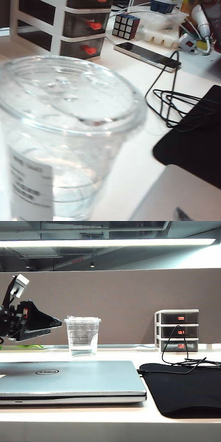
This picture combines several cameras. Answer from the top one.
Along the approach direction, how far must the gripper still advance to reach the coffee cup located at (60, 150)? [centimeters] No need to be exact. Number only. 4
